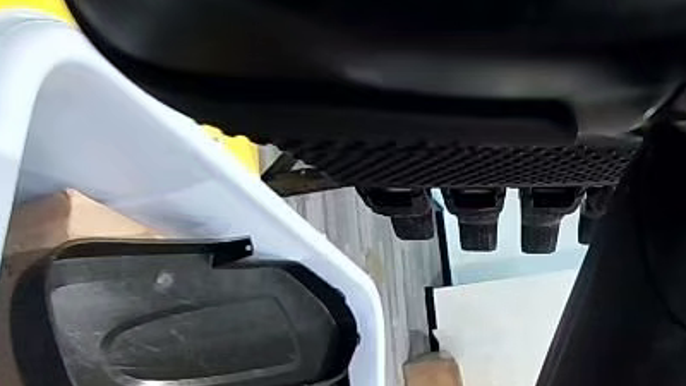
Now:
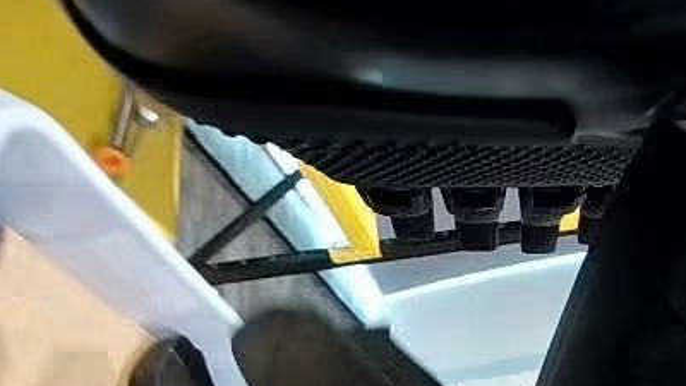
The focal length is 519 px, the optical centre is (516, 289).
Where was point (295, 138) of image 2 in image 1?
on the gripper
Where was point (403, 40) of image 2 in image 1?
on the gripper
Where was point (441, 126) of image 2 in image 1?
on the gripper
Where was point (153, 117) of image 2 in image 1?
out of view
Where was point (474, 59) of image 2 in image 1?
on the gripper
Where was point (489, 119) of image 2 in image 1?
on the gripper
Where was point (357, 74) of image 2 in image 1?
on the gripper
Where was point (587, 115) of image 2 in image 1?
on the gripper
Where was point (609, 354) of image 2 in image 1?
on the gripper
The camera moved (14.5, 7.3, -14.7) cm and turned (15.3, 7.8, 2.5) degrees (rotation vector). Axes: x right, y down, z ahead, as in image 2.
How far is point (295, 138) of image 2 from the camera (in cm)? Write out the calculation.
In image 1: it moves with the camera, so can't triangulate
Depth by eye ≈ 6.9 cm
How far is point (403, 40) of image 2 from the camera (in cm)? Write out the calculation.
In image 1: it moves with the camera, so can't triangulate
Depth by eye ≈ 5.2 cm
